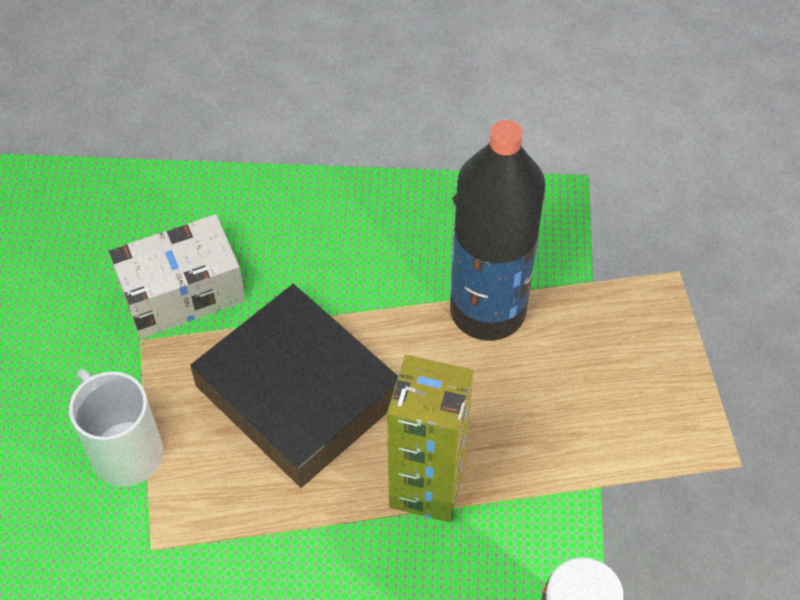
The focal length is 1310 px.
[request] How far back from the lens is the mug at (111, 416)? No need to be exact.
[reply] 1.4 m
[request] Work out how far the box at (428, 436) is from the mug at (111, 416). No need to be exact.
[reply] 0.4 m
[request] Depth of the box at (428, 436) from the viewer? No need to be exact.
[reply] 1.2 m
